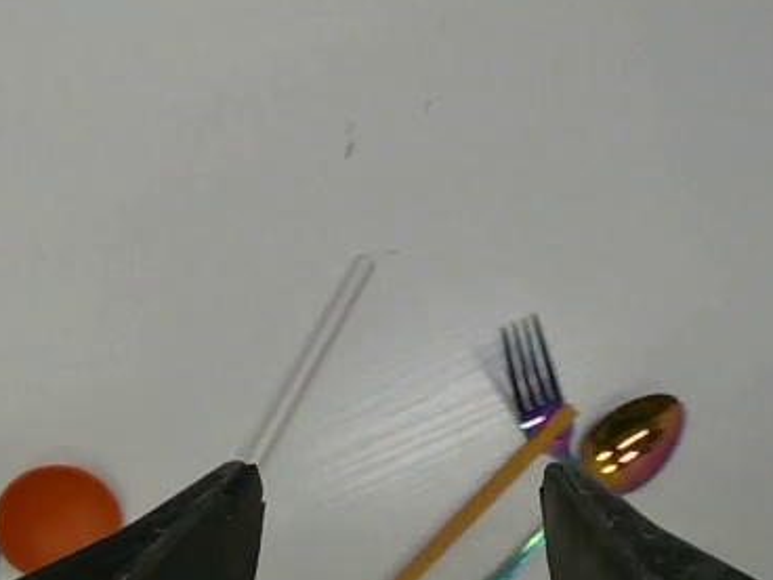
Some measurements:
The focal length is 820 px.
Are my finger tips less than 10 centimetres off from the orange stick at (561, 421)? no
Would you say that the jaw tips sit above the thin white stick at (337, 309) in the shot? No.
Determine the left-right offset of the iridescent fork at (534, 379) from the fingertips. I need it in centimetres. Close to 5.3 centimetres right.
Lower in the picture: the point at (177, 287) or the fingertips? The fingertips are lower in the picture.
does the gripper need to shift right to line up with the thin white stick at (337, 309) no
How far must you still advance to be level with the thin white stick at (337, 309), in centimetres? That'd be 17.7 centimetres.
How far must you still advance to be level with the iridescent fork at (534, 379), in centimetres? The iridescent fork at (534, 379): 16.3 centimetres.
